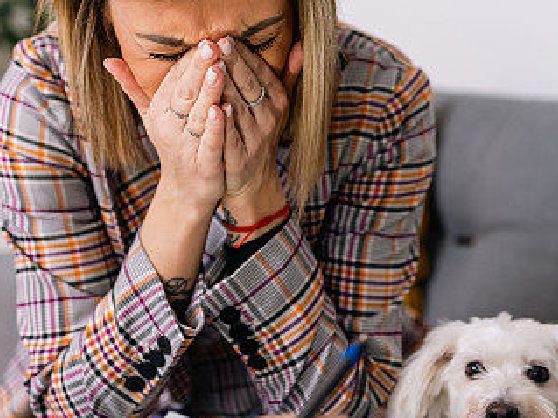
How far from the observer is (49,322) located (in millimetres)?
1197

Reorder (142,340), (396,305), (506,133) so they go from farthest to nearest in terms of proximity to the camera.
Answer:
(506,133), (396,305), (142,340)

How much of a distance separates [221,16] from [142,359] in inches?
13.6

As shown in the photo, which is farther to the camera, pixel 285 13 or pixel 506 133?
pixel 506 133

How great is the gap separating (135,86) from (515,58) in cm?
128

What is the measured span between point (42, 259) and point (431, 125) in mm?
467

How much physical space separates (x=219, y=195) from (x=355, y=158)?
0.20m

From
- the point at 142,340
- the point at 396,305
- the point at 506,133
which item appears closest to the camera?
the point at 142,340

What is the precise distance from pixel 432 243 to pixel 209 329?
70 cm

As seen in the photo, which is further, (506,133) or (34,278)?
(506,133)

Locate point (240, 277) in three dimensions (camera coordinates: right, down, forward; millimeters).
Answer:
(-38, 70, 1127)

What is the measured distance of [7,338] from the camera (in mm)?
1825

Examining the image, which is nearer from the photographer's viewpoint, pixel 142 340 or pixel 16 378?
pixel 142 340

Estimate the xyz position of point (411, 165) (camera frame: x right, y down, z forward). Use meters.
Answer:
(0.16, -0.05, 1.28)

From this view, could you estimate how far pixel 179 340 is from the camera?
1090 millimetres

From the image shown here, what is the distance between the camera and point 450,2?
7.84 ft

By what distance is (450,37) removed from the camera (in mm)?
2407

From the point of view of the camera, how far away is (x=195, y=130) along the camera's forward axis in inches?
43.0

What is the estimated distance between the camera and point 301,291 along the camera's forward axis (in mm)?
1153

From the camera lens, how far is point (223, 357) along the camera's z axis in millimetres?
1272

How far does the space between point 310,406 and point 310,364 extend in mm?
469

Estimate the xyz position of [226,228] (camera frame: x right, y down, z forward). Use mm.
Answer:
(-54, 21, 1180)

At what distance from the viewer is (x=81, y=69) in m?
1.18
